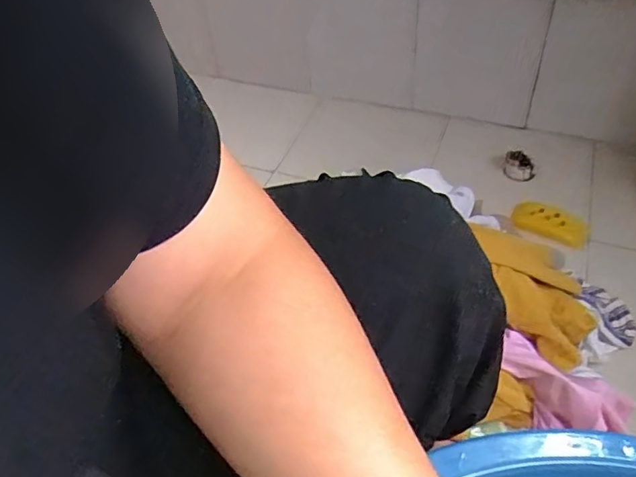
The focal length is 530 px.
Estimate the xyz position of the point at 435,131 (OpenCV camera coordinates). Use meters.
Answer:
(0.264, -0.240, 1.197)

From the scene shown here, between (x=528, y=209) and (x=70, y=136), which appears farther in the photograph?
(x=528, y=209)

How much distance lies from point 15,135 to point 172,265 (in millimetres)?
107

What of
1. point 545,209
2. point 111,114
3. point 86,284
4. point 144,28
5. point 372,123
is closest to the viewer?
point 144,28

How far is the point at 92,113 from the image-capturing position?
25.2cm

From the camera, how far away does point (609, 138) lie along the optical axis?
110.8 centimetres

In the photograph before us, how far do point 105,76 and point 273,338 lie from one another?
0.459 feet

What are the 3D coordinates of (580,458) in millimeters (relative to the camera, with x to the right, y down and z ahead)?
(154, 129, 314)

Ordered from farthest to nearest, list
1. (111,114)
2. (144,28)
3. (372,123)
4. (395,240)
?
(372,123) → (395,240) → (111,114) → (144,28)

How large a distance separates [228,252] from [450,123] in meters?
0.989

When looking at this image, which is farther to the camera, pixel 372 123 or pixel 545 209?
pixel 372 123

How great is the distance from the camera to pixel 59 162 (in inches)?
10.44

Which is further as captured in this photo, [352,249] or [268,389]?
[352,249]

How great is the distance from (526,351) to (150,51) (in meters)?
0.599

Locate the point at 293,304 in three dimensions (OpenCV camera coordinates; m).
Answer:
(-0.011, 0.030, 0.246)

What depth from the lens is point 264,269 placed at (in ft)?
0.812

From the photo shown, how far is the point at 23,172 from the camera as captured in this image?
10.56 inches

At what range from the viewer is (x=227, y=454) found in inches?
10.06

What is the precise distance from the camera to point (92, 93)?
24.6 cm

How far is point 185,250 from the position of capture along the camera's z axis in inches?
9.24

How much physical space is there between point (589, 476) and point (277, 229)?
23.8cm

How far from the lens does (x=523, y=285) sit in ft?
2.363

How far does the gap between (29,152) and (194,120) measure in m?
0.088
